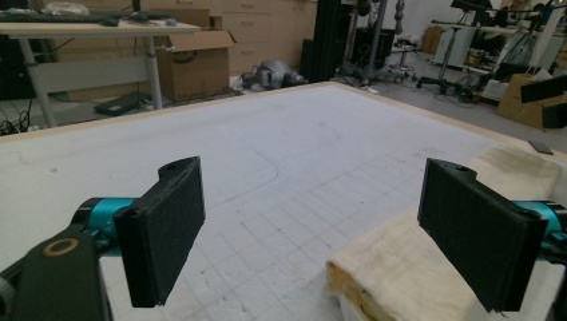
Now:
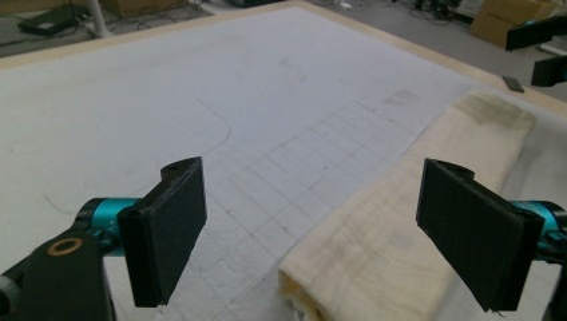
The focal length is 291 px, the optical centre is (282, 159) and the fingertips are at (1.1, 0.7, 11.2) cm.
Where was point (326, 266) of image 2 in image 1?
[368, 265]
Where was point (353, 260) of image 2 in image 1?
[391, 267]
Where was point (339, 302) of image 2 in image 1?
[381, 290]
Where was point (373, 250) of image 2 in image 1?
[410, 262]
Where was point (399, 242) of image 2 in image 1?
[433, 257]
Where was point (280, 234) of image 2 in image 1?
[324, 249]
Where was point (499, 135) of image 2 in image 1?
[526, 182]
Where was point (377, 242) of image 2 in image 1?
[413, 256]
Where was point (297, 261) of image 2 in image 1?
[343, 255]
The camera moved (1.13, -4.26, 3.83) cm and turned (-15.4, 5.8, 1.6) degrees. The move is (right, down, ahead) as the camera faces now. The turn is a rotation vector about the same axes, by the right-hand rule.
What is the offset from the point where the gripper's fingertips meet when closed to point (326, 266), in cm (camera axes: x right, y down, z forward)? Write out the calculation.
Same point in image 1: (368, 265)
Lens distortion: small
Corrected for the turn = (368, 265) rotated by (15.4, -5.8, -1.6) degrees = (334, 179)
Parallax in y = 179 − 266 = -87 px
Pixels from centre = 179 − 159 = 20 px
Depth = (focal length × move down − pixels from centre × move ahead) / parallax = (291 × (-4.26) − 20 × 3.83) / (-87) = (-1239.66 − 76.6) / (-87) = -1316.26 / (-87) = 15.1 cm
Right of the camera = (x − centre x) × depth / focal length = (326 − 282) × 15.1 / 291 = 2.3 cm
Down from the camera = (y − centre y) × depth / focal length = (266 − 159) × 15.1 / 291 = 5.6 cm
From the fingertips = (right, down, depth) − fingertips = (2.3, 5.6, 15.1) − (1.1, 0.7, 11.2) = (1.2, 4.9, 3.9) cm
Is that point where the fingertips would close? no
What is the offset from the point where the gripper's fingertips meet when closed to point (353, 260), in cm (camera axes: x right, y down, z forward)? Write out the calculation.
Same point in image 1: (391, 267)
Lens distortion: small
Corrected for the turn = (391, 267) rotated by (15.4, -5.8, -1.6) degrees = (355, 180)
Parallax in y = 180 − 260 = -80 px
Pixels from centre = 180 − 159 = 21 px
Depth = (focal length × move down − pixels from centre × move ahead) / parallax = (291 × (-4.26) − 21 × 3.83) / (-80) = (-1239.66 − 80.43) / (-80) = -1320.09 / (-80) = 16.5 cm
Right of the camera = (x − centre x) × depth / focal length = (353 − 282) × 16.5 / 291 = 4.0 cm
Down from the camera = (y − centre y) × depth / focal length = (260 − 159) × 16.5 / 291 = 5.7 cm
From the fingertips = (right, down, depth) − fingertips = (4.0, 5.7, 16.5) − (1.1, 0.7, 11.2) = (2.9, 5.0, 5.3) cm
Is that point where the fingertips would close? no
